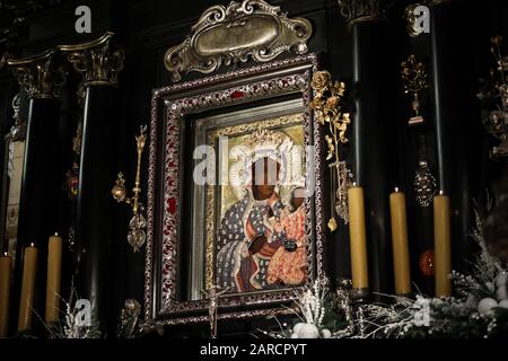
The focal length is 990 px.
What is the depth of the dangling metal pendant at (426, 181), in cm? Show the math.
Edges: (425, 160), (425, 207)
Real size ~ 30.0 cm
Size in the image = 207 - 160 = 47 px
Depth = focal length * real size / size in the image = 990 * 30.0 / 47 = 631.9 cm
